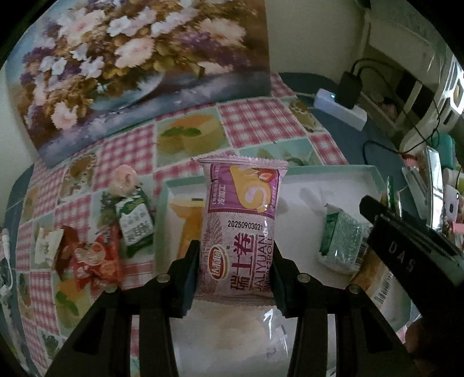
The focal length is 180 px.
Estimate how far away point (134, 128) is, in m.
0.29
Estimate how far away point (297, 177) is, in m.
0.21
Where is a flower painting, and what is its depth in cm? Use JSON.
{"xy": [163, 52], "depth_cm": 21.2}
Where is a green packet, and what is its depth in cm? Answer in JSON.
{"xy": [136, 220], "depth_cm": 18.3}
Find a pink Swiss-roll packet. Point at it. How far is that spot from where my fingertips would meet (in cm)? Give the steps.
Where the fingertips would meet: pixel (230, 245), depth ≈ 13.1 cm
Pink Swiss-roll packet: pixel (244, 186), depth ≈ 10.5 cm
Forward = object depth - fingertip depth = 10.5 - 13.1 = -2.6 cm
Right of the fingertips ≈ 0.8 cm
Down from the fingertips ≈ -4.2 cm
Distance = √(forward² + right² + down²) = √((-2.6)² + 0.8² + (-4.2)²) = 5.0 cm
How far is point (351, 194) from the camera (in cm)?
20.6
